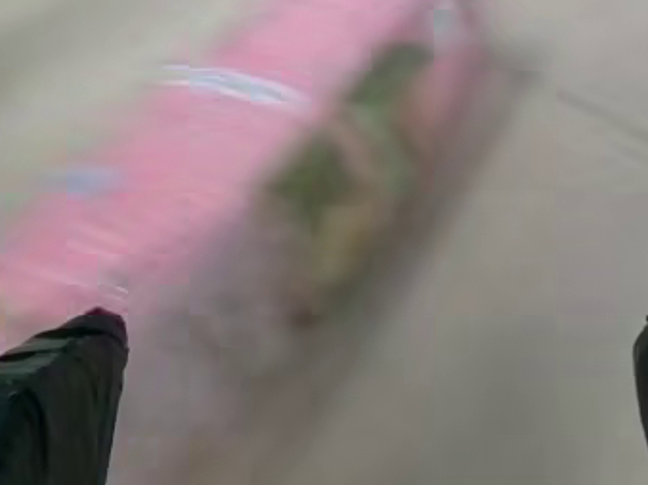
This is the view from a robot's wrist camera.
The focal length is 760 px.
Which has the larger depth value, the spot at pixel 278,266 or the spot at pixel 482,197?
the spot at pixel 482,197
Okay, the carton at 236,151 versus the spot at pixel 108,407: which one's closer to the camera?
the spot at pixel 108,407
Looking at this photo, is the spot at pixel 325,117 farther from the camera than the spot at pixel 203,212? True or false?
true
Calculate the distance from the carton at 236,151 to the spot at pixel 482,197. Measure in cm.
9.1 cm
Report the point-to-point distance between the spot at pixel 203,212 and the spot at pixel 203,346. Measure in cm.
3.1 cm
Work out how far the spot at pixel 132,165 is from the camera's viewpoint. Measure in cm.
19.2 cm
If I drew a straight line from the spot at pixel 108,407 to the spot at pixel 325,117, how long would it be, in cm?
12.5 cm
